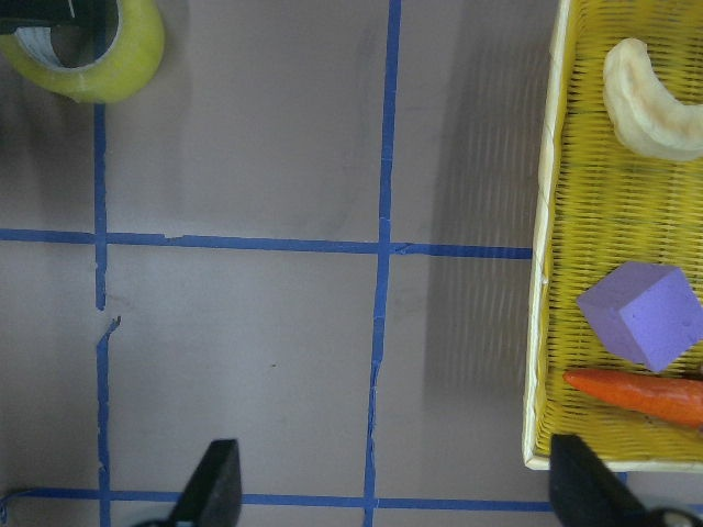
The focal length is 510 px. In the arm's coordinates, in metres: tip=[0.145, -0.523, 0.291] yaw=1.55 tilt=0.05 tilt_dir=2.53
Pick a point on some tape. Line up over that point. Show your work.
Tape: pixel (118, 74)
Spot straight below the gripper: (360, 310)
Error right in the image: about -0.182 m
Error up in the image: about 0.192 m
Image right, in the arm's axes = (cos(yaw), sin(yaw)) = (cos(1.55), sin(1.55)) = (0.021, 1.000)
Image up, in the arm's axes = (-sin(yaw), cos(yaw)) = (-1.000, 0.021)
Move = error right * image right + error up * image up = -0.182 * (0.021, 1.000) + 0.192 * (-1.000, 0.021) = (-0.196, -0.178) m
New position = tip + move = (0.145, -0.523) + (-0.196, -0.178) = (-0.051, -0.701) m
Distance to move = sqrt((-0.196)^2 + (-0.178)^2) = 0.265 m
Already lined up (within 0.02 m)? 0.265 >= 0.02, so no
